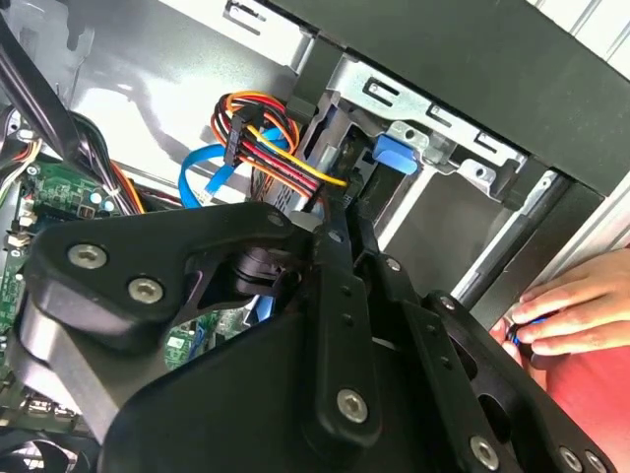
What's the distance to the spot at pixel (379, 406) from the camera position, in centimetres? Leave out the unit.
6.8

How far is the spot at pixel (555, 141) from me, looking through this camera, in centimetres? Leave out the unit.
14.0

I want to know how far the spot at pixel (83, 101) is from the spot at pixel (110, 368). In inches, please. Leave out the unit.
10.4

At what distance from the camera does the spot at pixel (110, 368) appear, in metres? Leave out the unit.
0.069

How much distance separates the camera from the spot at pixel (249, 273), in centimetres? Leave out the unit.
11.3

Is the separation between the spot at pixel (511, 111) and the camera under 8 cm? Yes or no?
no

